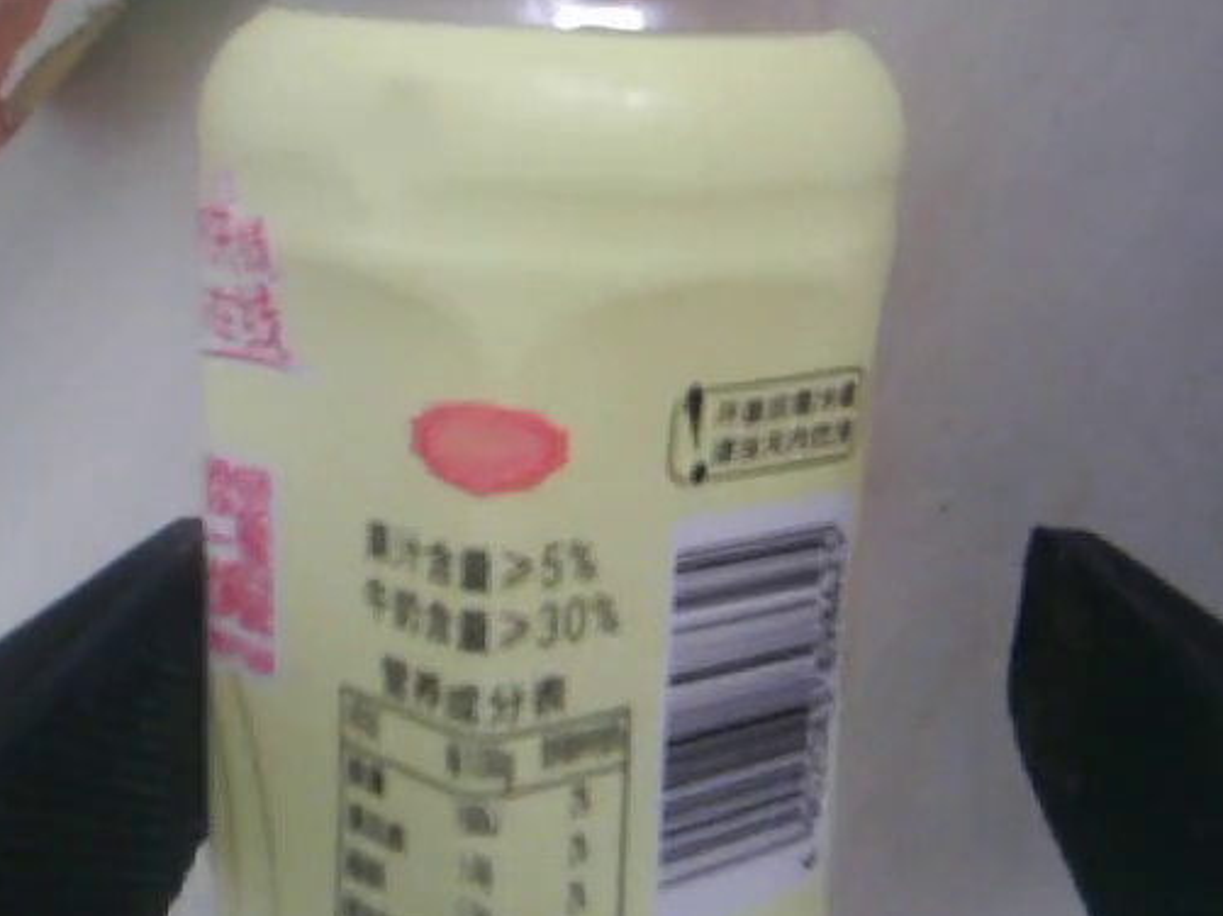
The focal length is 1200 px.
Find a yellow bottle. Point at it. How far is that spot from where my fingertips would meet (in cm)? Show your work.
Where the fingertips would meet: pixel (650, 611), depth ~ 12.0 cm
Yellow bottle: pixel (549, 186), depth ~ 9.1 cm
Ahead = object depth - fingertip depth = 9.1 - 12.0 = -2.9 cm
Right of the fingertips ~ -0.8 cm
Down from the fingertips ~ -4.0 cm
Total distance = sqrt(ahead**2 + right**2 + down**2) = sqrt((-2.9)**2 + (-0.8)**2 + (-4.0)**2) = 5.0 cm
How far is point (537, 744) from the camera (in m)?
0.095
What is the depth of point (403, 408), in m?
0.091
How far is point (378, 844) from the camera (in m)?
0.099
